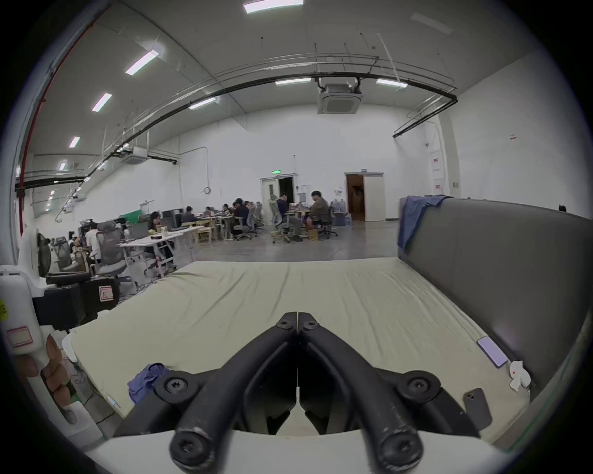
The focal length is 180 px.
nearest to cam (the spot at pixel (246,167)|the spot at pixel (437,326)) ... the spot at pixel (437,326)
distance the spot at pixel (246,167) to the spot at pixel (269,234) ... 3.59 m
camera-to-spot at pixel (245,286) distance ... 1.07 m
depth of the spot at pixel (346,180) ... 6.89 m
